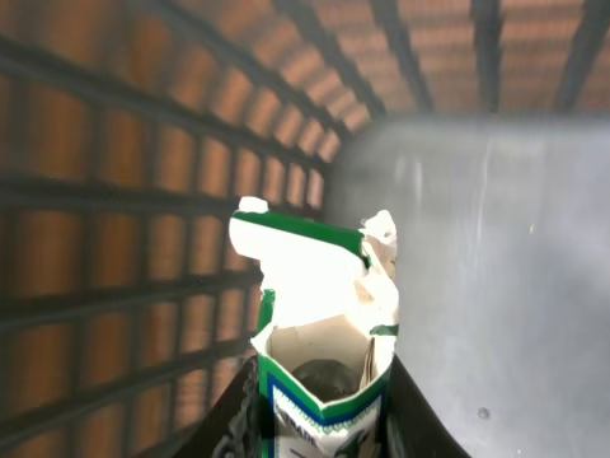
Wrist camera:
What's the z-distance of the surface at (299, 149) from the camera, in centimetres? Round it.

25 centimetres.

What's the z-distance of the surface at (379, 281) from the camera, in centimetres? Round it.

7 centimetres.

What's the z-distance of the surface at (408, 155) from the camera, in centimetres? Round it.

25 centimetres.

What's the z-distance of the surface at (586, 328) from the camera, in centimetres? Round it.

21 centimetres.

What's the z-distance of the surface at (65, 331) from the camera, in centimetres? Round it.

14 centimetres.

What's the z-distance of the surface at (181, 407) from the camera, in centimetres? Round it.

18 centimetres.

